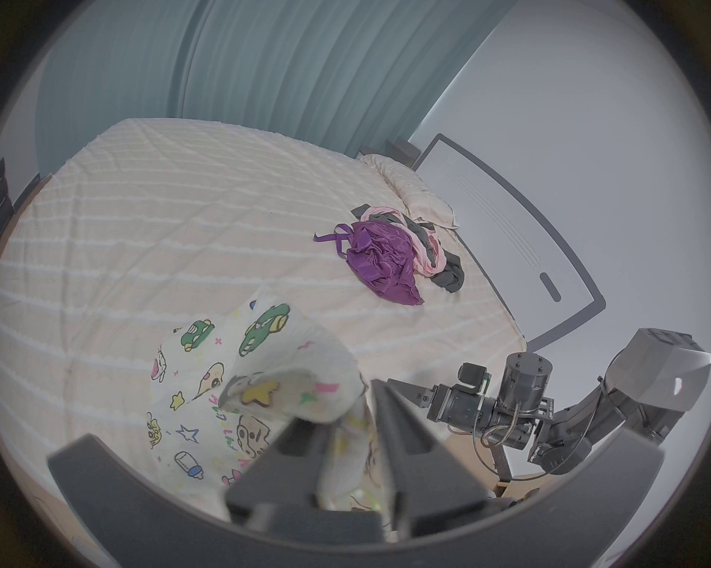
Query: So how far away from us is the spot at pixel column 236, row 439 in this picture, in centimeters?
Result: 15.8
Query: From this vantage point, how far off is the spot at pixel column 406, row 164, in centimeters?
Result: 137.1
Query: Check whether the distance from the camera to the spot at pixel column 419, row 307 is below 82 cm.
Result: yep
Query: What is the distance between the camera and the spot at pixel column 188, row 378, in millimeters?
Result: 185
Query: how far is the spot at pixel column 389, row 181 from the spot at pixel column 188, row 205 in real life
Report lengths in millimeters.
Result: 988
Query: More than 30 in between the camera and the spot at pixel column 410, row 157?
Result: yep
